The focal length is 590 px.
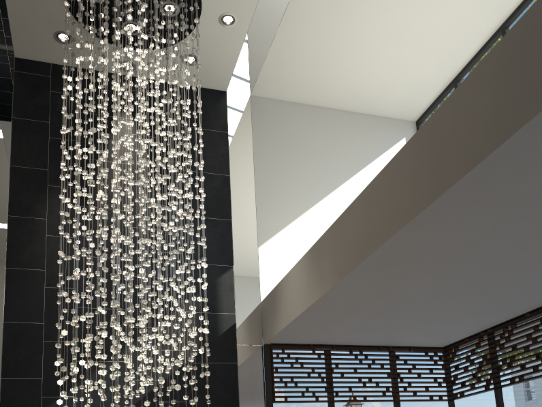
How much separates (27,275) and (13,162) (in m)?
1.23

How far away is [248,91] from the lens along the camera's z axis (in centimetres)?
770

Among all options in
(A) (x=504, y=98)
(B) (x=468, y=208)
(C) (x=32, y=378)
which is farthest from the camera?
(C) (x=32, y=378)

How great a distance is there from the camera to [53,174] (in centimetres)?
653

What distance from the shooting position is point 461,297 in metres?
5.11

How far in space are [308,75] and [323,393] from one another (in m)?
3.72

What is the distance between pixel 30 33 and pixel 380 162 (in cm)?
422

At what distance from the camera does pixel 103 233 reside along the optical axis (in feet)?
15.7

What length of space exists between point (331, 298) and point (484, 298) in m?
1.40

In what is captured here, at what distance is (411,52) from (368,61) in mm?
480

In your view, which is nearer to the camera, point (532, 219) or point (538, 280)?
point (532, 219)

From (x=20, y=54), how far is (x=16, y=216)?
1.85m

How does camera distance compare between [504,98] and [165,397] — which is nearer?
[504,98]

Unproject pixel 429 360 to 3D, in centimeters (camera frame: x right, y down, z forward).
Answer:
(189, 181, 675)

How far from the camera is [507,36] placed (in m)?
3.05

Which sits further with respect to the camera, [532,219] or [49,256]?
[49,256]

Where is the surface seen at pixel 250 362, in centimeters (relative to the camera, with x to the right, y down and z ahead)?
(-23, 169, 621)

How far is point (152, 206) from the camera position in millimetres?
5411

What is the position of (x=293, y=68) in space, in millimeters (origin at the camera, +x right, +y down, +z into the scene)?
(267, -1485, 7382)

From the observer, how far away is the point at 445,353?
6918mm

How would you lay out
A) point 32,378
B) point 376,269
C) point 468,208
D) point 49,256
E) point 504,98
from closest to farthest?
point 504,98, point 468,208, point 376,269, point 32,378, point 49,256

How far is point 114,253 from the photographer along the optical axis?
4.96 meters

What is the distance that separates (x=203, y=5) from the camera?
6.53 meters
